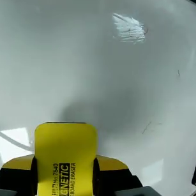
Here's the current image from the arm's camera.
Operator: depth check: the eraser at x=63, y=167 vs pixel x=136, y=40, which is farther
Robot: Pixel x=136, y=40.
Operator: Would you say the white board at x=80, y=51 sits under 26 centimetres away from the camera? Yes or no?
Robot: Yes.
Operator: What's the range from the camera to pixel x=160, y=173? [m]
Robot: 0.205 metres.
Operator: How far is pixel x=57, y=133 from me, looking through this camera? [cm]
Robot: 8.9 centimetres.
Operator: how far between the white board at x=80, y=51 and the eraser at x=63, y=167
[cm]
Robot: 14.7 centimetres.
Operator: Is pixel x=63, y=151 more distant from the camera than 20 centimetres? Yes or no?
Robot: No.
